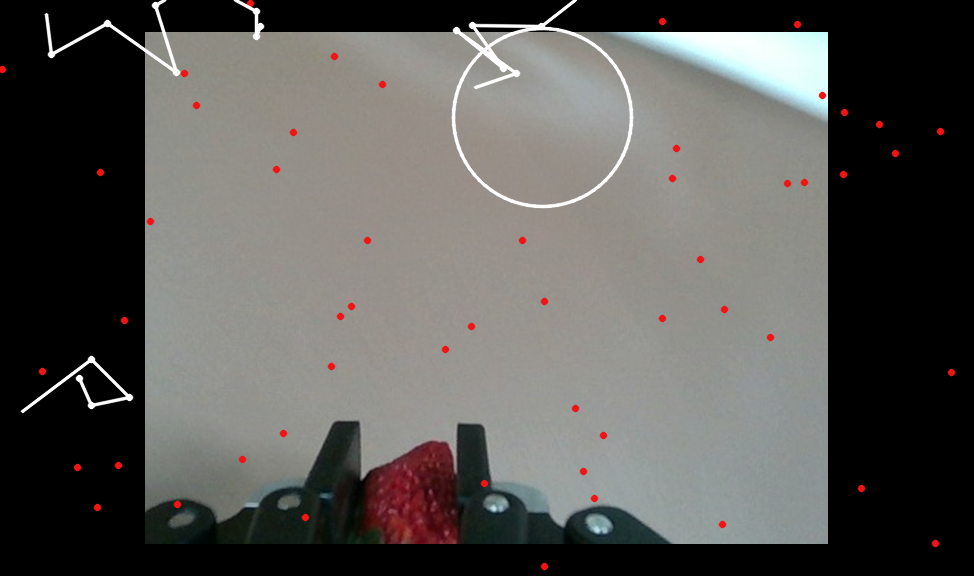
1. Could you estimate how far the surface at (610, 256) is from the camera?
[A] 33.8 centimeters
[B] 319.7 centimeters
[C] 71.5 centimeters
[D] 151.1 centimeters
[A] 33.8 centimeters
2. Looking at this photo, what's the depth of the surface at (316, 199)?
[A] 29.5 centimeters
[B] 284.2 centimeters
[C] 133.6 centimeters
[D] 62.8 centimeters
[A] 29.5 centimeters
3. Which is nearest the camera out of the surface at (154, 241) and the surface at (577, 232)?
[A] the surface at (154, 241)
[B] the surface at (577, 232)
[A] the surface at (154, 241)
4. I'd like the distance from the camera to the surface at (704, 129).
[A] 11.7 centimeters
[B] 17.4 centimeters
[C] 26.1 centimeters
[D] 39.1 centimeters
[D] 39.1 centimeters
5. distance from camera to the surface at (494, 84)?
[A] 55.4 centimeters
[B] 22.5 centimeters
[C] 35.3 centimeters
[C] 35.3 centimeters
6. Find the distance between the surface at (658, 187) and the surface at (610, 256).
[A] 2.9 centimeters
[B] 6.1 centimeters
[B] 6.1 centimeters
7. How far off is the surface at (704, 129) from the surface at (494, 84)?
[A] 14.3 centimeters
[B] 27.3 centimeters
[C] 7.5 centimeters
[A] 14.3 centimeters
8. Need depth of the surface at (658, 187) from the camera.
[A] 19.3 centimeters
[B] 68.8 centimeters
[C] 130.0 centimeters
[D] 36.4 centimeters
[D] 36.4 centimeters
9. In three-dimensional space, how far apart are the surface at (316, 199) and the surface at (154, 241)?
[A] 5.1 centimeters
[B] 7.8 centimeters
[B] 7.8 centimeters
